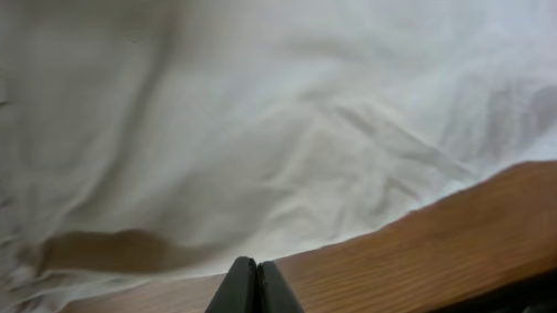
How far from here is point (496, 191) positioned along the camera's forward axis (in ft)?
0.977

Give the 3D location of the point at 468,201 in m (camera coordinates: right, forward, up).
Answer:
(0.149, 0.291, -0.035)

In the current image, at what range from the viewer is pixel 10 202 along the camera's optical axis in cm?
16.6

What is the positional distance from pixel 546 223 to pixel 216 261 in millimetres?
309

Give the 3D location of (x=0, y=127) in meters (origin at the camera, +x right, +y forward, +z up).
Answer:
(-0.123, 0.150, 0.013)

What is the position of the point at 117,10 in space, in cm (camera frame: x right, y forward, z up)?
(-6.9, 14.8, 6.2)

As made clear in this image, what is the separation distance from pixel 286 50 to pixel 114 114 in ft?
0.295

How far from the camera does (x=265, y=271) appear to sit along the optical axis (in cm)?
8.3

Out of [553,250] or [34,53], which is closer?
[34,53]

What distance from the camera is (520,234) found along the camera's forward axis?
338 millimetres

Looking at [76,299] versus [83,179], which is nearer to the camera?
[83,179]

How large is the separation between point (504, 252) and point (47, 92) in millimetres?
379

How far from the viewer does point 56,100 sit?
154 millimetres

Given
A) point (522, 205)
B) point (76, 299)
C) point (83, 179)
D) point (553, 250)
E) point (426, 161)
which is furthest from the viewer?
point (553, 250)

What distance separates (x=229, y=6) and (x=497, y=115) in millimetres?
200

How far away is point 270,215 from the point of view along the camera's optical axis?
8.88 inches

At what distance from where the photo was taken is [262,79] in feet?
0.606

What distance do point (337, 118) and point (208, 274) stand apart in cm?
12.6

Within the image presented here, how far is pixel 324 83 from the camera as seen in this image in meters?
0.200

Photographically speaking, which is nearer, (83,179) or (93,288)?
(83,179)

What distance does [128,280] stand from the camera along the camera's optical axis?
0.209 meters

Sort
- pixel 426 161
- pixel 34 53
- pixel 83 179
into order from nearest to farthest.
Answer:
pixel 34 53, pixel 83 179, pixel 426 161

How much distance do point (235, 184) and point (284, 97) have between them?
2.25 inches
